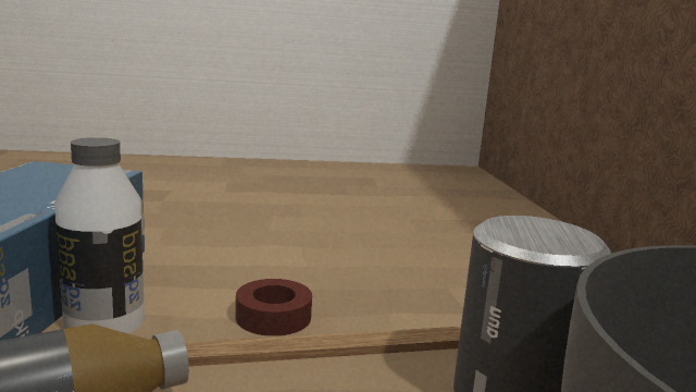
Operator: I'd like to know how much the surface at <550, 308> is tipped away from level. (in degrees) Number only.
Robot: 90
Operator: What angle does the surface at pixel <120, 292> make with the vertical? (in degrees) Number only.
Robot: 0
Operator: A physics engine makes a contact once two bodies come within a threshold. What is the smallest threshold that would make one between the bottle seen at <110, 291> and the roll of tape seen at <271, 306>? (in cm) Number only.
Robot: 6.5
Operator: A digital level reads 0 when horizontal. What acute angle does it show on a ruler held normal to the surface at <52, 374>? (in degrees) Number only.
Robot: 44
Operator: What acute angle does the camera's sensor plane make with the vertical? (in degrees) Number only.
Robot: 16
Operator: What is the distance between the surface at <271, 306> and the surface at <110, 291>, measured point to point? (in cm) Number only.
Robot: 10.9
